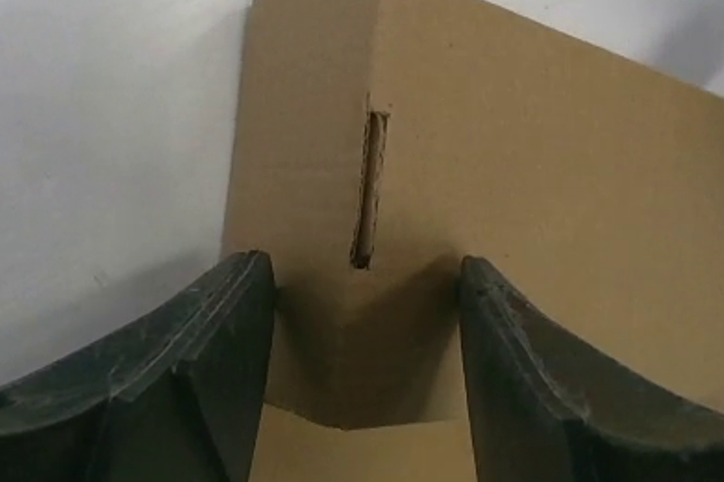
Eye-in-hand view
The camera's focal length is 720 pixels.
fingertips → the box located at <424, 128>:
0.03 m
